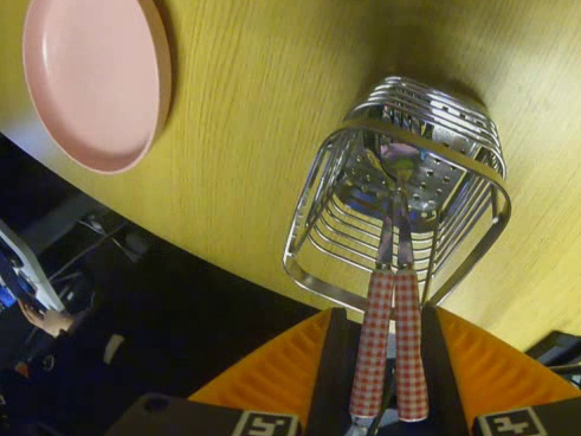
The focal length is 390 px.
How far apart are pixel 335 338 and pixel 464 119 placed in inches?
4.82

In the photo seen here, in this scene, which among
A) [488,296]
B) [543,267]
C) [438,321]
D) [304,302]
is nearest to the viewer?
[438,321]

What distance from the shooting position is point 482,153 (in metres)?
0.14

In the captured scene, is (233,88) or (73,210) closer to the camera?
(233,88)

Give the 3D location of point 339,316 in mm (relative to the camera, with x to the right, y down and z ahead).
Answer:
(15, 40, 132)

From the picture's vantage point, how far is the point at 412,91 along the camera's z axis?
0.566ft

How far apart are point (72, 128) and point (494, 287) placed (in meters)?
0.42

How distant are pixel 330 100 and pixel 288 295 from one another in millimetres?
224

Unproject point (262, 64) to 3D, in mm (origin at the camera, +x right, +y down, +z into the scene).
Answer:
(-22, -109, 228)

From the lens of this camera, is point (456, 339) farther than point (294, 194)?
No

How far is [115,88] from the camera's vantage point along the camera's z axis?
0.29 metres

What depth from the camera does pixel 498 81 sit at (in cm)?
17.0

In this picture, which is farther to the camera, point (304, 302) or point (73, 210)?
point (73, 210)

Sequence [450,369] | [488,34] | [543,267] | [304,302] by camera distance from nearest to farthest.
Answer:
[450,369]
[488,34]
[543,267]
[304,302]

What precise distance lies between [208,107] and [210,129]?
20 mm

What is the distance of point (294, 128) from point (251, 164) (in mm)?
51

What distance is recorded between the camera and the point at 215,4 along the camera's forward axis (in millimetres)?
215

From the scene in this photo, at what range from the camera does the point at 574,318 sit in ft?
0.84

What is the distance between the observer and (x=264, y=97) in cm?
24.1

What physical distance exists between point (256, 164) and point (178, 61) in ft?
0.34

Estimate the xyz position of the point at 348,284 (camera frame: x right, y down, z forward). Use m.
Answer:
(0.047, 0.066, 0.325)

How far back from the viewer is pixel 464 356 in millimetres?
99

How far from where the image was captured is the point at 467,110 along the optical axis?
16.8 centimetres
